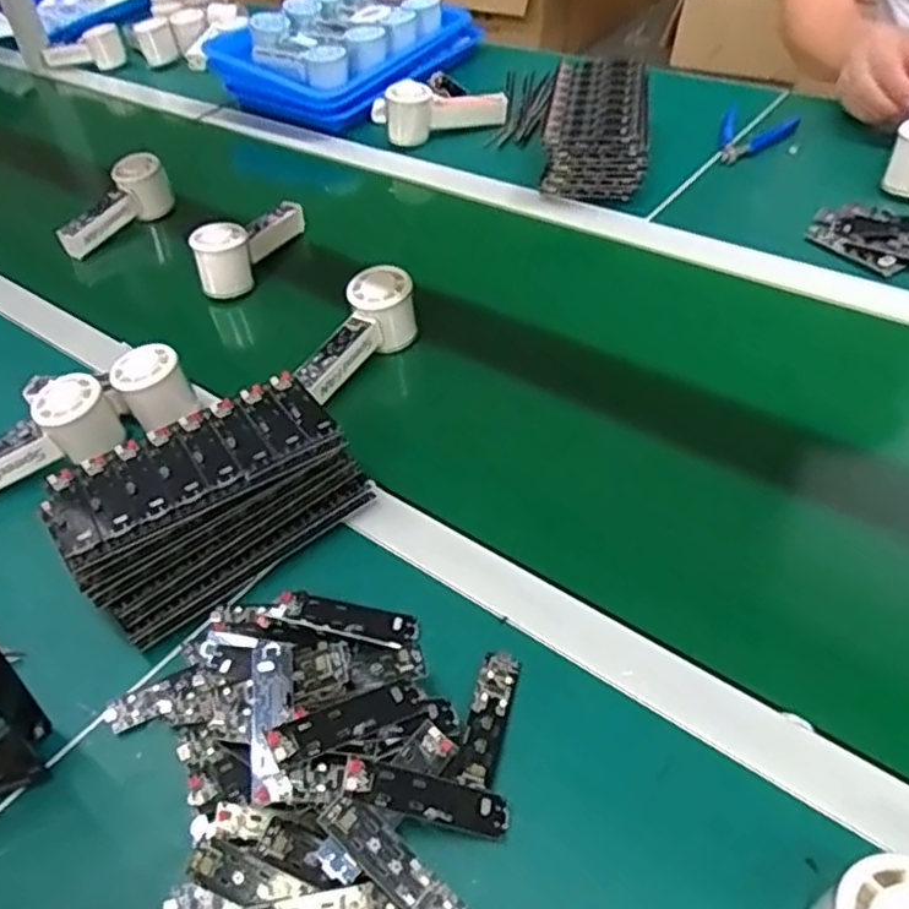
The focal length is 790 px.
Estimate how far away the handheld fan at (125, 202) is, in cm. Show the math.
Edges: (56, 233), (167, 173)
Real span ~ 14.9 cm
Span in pixels = sqrt((167 - 56)**2 + (233 - 173)**2) = 126 px
Depth = focal length * real span / span in pixels = 790 * 14.9 / 126 = 93.4 cm
